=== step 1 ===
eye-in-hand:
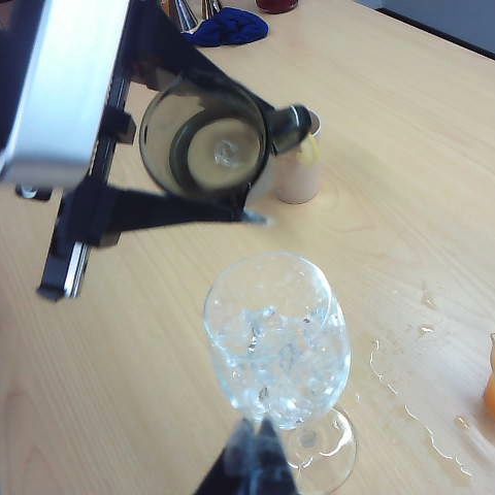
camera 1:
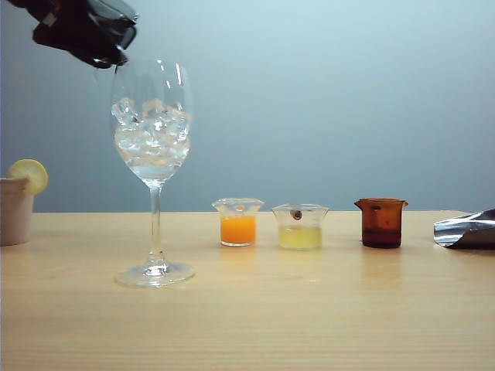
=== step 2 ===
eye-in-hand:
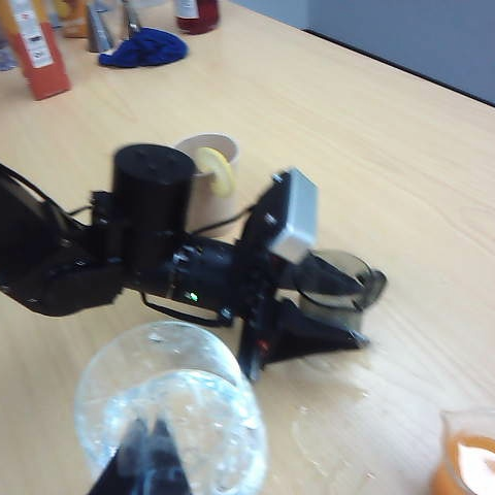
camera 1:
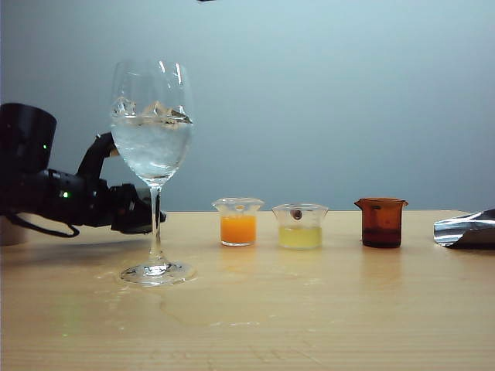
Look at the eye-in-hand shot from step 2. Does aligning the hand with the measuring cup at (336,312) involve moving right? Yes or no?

yes

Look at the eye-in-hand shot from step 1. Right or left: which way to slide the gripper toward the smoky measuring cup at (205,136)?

left

